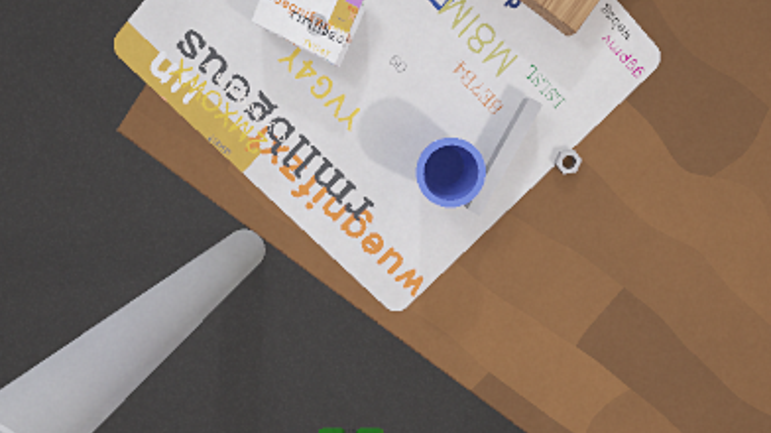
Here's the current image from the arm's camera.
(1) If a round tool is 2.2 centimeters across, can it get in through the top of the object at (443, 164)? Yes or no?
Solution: yes
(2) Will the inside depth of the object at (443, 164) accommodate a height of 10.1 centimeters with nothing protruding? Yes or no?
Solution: no
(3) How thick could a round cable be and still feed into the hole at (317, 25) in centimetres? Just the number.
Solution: 1.5
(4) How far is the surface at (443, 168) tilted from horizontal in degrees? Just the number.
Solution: 0
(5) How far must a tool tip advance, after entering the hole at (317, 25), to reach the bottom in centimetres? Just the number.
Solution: 0.8
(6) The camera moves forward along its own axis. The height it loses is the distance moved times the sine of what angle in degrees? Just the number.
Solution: 80
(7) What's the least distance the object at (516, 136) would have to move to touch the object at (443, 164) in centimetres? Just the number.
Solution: 0.7
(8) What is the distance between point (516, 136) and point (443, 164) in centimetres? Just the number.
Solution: 5.7
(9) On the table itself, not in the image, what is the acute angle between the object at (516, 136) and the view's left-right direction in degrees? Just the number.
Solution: 63
